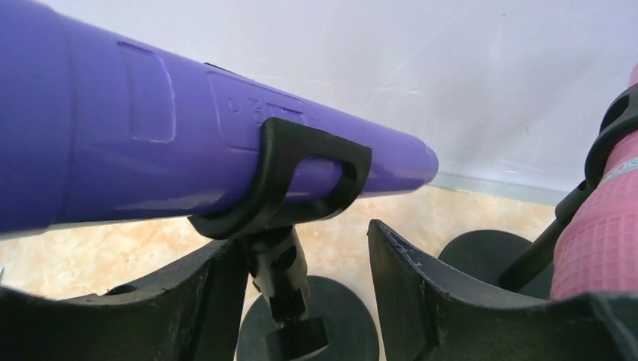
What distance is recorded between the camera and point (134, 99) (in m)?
0.059

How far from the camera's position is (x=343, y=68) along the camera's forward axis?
311mm

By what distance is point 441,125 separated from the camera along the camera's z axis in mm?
333

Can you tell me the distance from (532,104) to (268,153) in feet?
0.996

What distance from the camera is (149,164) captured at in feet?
0.200

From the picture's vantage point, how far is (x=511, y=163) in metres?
0.344

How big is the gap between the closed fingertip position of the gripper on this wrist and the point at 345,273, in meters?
0.168

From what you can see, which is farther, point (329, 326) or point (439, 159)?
point (439, 159)

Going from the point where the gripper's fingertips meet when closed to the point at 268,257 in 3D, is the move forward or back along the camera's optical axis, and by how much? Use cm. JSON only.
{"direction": "back", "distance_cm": 4.0}

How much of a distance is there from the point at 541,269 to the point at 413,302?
7.95 inches

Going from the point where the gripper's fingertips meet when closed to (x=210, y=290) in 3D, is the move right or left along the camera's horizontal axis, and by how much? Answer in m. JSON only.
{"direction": "left", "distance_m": 0.025}

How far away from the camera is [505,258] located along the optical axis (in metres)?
0.281

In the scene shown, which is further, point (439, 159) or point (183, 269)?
point (439, 159)

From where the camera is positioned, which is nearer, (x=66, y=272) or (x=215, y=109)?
(x=215, y=109)

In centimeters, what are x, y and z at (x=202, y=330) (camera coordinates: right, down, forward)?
(-2.9, 3.7, 8.2)

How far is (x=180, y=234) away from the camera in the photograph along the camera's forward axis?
33.7cm

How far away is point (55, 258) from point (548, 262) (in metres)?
0.440

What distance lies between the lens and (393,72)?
30.2cm

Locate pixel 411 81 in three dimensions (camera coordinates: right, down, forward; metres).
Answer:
(0.087, -0.095, 0.305)

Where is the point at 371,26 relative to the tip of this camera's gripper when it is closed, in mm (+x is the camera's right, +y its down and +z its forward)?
(48, -152, 124)

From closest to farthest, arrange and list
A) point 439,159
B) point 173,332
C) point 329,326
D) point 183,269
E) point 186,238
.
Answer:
point 173,332
point 183,269
point 329,326
point 186,238
point 439,159

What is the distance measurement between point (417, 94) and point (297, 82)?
12.1 centimetres

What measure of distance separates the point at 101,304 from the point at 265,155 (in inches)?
1.65

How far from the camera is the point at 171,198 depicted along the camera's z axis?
0.068 metres

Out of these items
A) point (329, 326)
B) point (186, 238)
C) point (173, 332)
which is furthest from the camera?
point (186, 238)

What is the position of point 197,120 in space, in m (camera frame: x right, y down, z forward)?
(-0.025, -0.013, 0.066)

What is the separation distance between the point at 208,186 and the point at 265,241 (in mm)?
41
